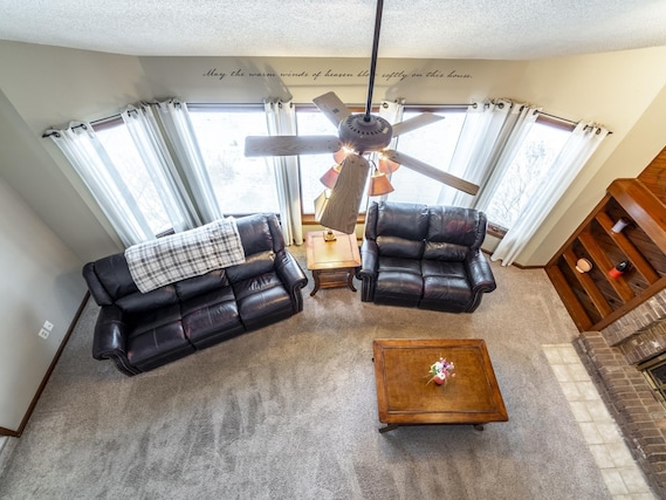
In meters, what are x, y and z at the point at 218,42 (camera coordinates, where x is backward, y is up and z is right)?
(-2.08, 1.40, -0.77)

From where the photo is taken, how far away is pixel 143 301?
329 cm

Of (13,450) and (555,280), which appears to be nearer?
(13,450)

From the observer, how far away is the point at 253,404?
2.98 m

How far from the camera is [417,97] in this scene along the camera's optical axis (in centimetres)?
333

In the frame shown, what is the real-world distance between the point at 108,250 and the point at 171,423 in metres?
2.17

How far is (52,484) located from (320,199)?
319 centimetres

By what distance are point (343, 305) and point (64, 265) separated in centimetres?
317

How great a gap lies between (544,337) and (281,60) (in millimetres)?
4166

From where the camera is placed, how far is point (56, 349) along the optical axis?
332 cm

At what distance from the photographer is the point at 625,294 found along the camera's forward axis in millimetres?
2995

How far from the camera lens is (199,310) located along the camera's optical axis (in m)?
3.29

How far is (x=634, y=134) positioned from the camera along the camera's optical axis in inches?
106

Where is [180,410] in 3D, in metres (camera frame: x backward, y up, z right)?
(-2.96, -1.53, -1.45)

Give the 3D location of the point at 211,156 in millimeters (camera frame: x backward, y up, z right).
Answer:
(-3781, 1150, -1481)

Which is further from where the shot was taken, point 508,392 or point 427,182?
point 427,182

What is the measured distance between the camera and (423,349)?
115 inches

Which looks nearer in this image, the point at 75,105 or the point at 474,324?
the point at 75,105

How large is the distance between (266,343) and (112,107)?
9.25 feet

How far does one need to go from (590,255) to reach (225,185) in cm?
455

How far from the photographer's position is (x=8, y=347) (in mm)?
2822
